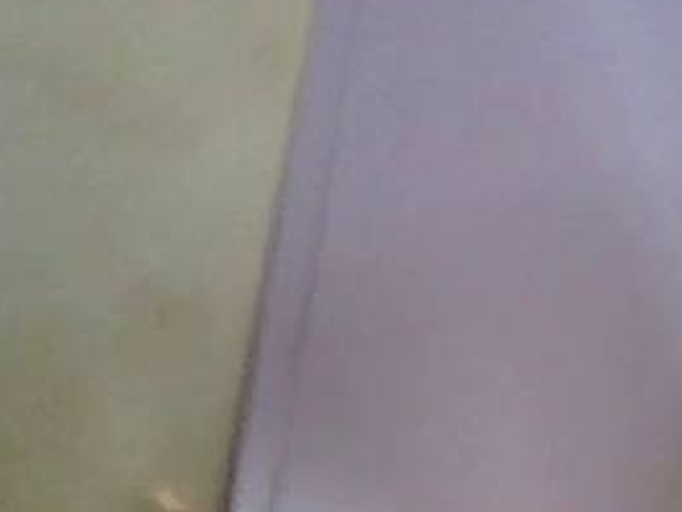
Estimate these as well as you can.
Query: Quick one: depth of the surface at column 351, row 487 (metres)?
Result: roughly 0.090 m
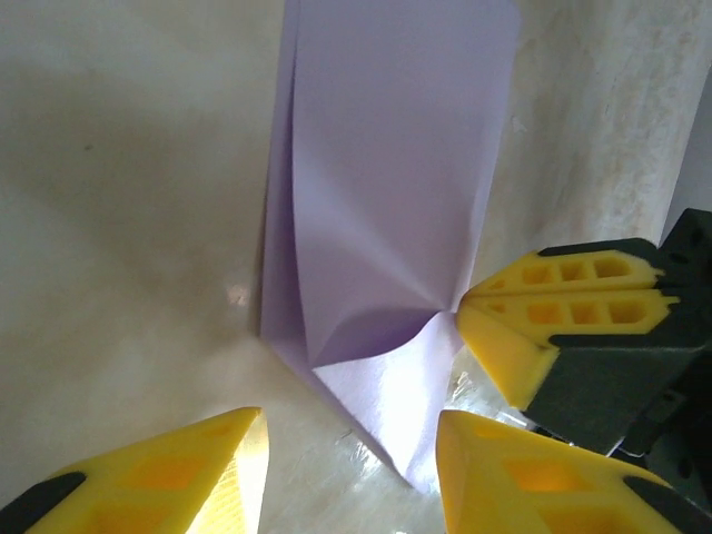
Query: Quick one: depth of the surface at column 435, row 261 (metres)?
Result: roughly 0.155 m
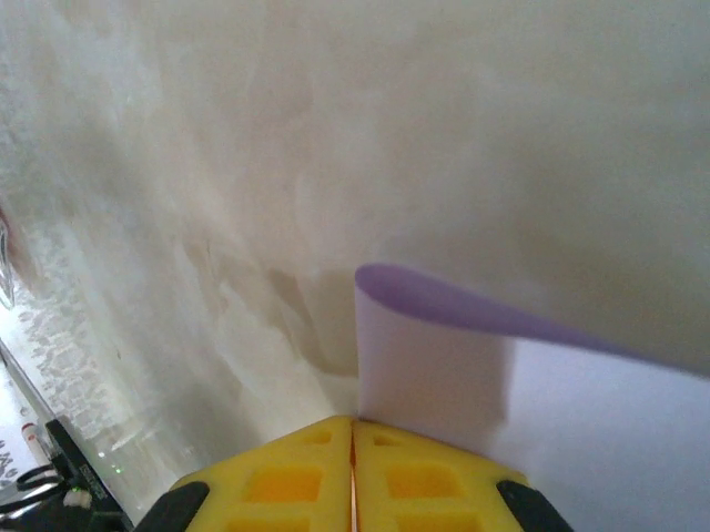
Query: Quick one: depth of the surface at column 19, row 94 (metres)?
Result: roughly 0.165 m
